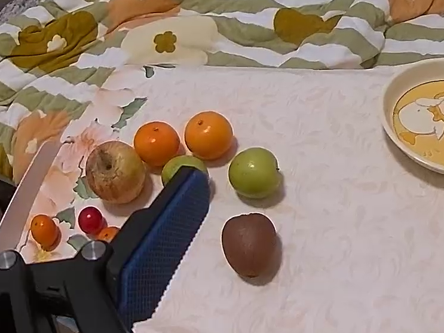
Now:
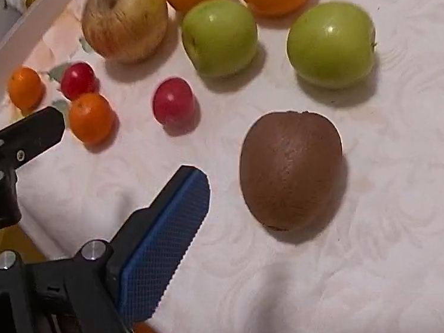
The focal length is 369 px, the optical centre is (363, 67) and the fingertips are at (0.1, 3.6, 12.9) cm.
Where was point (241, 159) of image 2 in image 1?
[223, 245]
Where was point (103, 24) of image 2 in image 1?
[108, 181]
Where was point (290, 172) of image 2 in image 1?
[252, 246]
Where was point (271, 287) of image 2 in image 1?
[255, 311]
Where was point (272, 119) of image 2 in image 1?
[234, 221]
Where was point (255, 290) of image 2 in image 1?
[247, 315]
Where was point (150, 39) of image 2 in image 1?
[139, 186]
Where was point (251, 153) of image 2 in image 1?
[228, 240]
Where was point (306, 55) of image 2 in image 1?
[242, 183]
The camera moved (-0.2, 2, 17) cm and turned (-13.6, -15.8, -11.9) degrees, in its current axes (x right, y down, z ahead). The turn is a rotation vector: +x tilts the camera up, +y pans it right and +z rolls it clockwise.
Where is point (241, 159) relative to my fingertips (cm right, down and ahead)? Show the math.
In image 1: (223, 245)
Lens distortion: too large to triangulate
Estimated depth ≈ 17.7 cm
Right of the camera ≈ -6.2 cm
Down from the camera ≈ 4.7 cm
From the fingertips = (right, down, depth) − fingertips = (-6.2, 4.7, 17.7) − (0.1, 3.6, 12.9) = (-6.3, 1.1, 4.8) cm
Would the fingertips close on that exact spot? no
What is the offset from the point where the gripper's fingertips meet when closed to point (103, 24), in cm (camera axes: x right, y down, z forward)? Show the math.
In image 1: (108, 181)
Lens distortion: too large to triangulate
Estimated depth ≈ 21.2 cm
Right of the camera ≈ -18.4 cm
Down from the camera ≈ -3.1 cm
From the fingertips = (right, down, depth) − fingertips = (-18.4, -3.1, 21.2) − (0.1, 3.6, 12.9) = (-18.5, -6.7, 8.3) cm
Would the fingertips close on that exact spot? no
